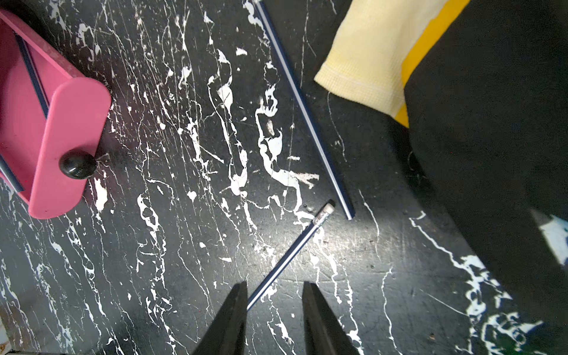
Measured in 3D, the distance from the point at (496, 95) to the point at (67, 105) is 12.8 inches.
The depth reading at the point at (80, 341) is 13.1 inches.
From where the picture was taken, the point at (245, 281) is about 7.9 inches away.
